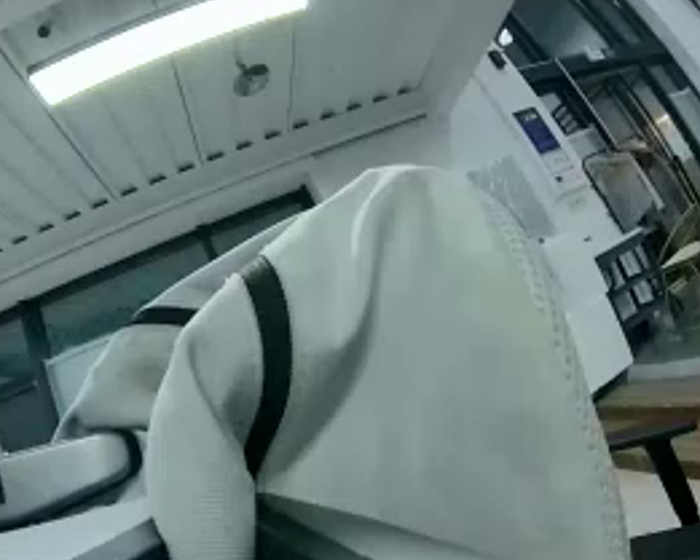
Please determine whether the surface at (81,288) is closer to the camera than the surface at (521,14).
Yes.
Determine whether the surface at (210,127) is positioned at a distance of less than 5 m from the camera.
Yes.
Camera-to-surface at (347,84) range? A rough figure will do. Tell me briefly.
The surface at (347,84) sits 2.9 m from the camera.
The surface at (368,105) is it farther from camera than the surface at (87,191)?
Yes.
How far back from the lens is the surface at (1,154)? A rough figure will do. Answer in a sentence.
The surface at (1,154) lies at roughly 1.7 m from the camera.
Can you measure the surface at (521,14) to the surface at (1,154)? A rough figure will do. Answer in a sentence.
The straight-line distance between the surface at (521,14) and the surface at (1,154) is 5.6 m.
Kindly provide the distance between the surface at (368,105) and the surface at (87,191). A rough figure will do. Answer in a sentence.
The segment joining the surface at (368,105) and the surface at (87,191) has a length of 2.4 m.
